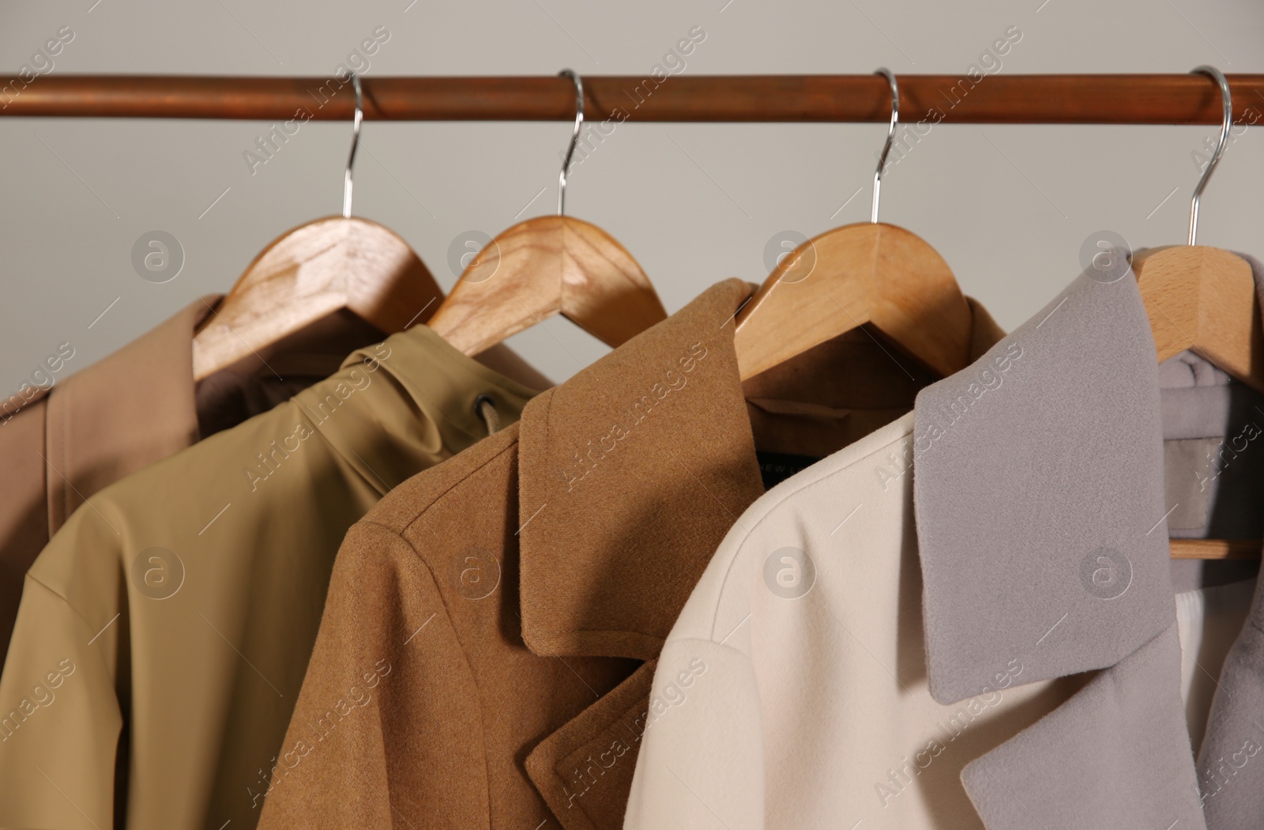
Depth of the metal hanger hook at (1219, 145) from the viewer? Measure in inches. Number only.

26.7

